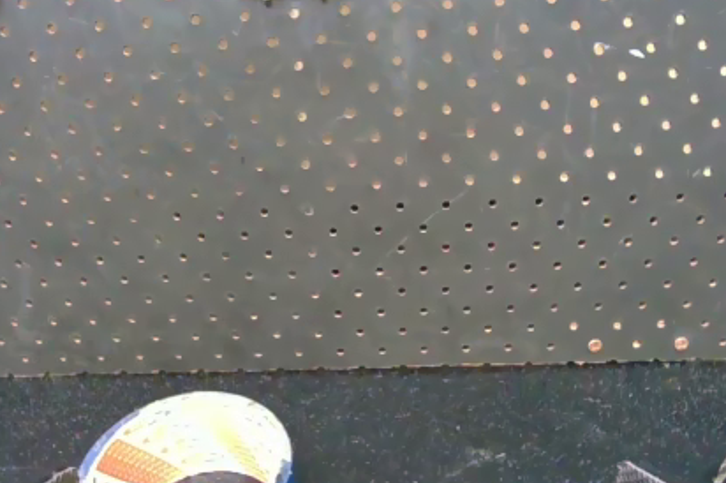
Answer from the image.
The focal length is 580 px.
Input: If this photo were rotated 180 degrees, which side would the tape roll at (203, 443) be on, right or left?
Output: Right.
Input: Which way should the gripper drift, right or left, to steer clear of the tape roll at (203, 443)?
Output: Right.
